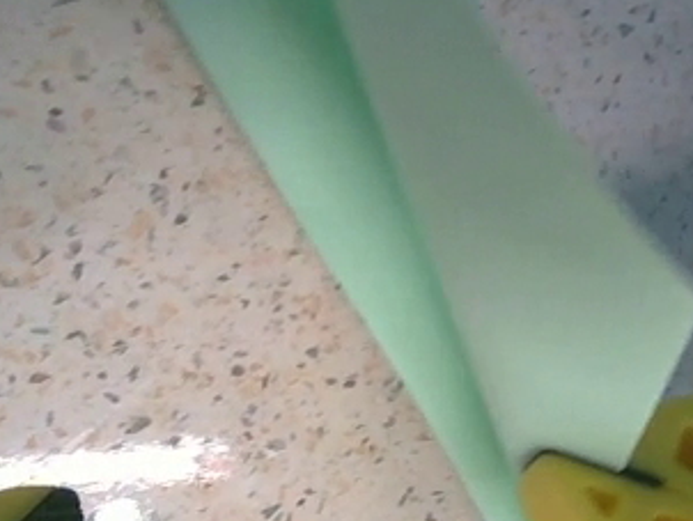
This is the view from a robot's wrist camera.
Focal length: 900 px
How far off is the spot at (551, 21) from whoever took this picture (cm)? Roughly is fine.

19

dist the spot at (551, 21) to the spot at (510, 421) (cm)? Roughly is fine.

9

Depth of the spot at (476, 476) from the viewer (cm)? Roughly is fine.

21

Need the closer of the spot at (8, 106) and the spot at (262, 265) to the camera.

spot at (8, 106)

Guess how far the spot at (246, 232) is from the lens. (in cm) Roughly is fine.

16

Determine the distance from the spot at (652, 398) to the spot at (8, 106). (in cm) Roughly is fine.

11

